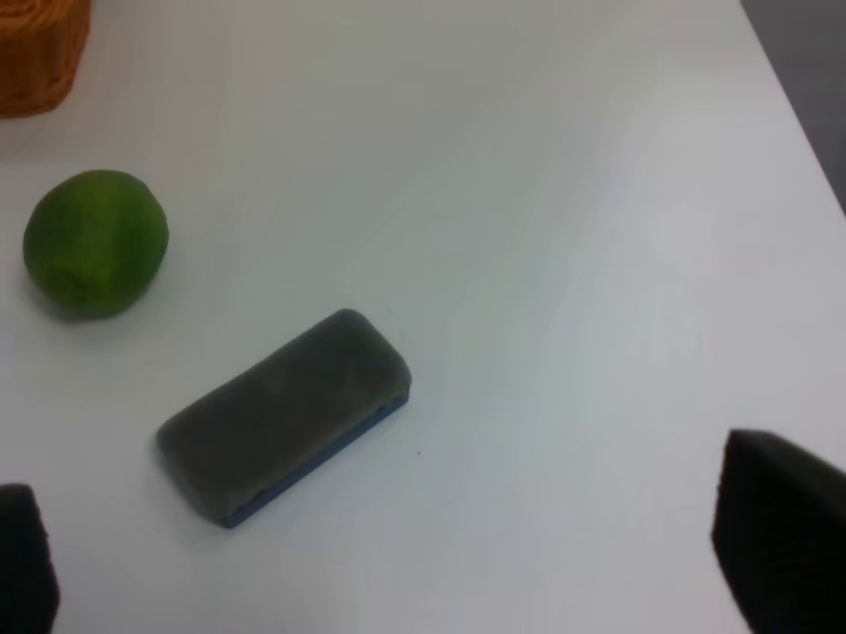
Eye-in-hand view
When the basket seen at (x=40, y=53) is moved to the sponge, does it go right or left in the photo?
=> Right
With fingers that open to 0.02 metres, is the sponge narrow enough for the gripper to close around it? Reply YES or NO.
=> NO
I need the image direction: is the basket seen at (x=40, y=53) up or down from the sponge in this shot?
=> Up
